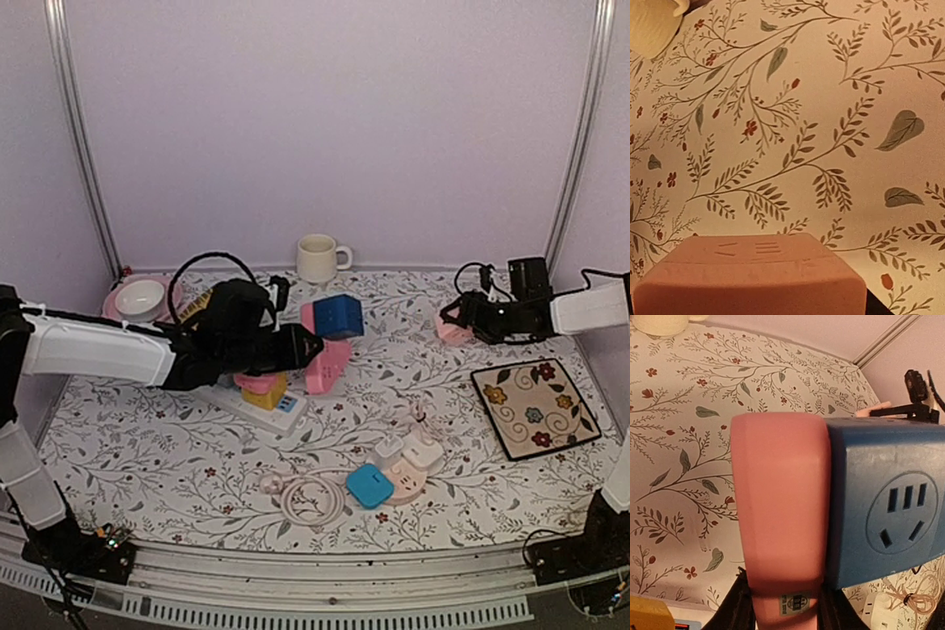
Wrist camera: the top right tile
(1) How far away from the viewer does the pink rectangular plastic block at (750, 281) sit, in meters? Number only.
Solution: 0.057
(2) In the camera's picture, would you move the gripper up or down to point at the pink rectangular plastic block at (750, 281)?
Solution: up
